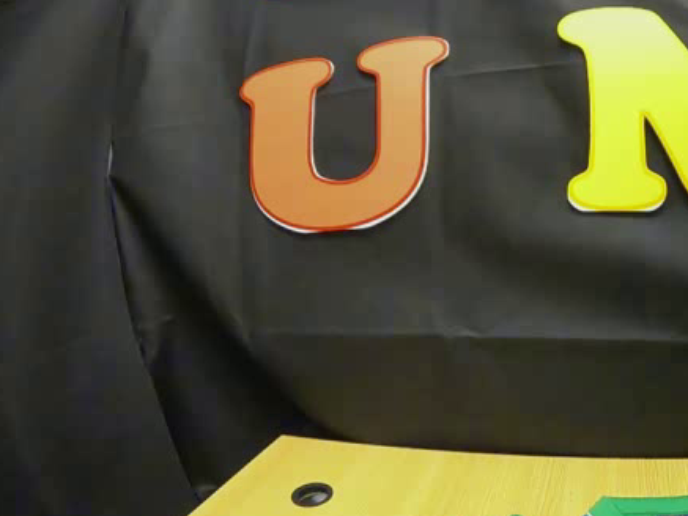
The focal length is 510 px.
The depth of the point at (258, 348) exceeds that of the point at (477, 409) by 144 mm.
The distance from the camera to the point at (413, 238) is 594 mm.
The point at (306, 109) has a depth from the camera of 660 mm.
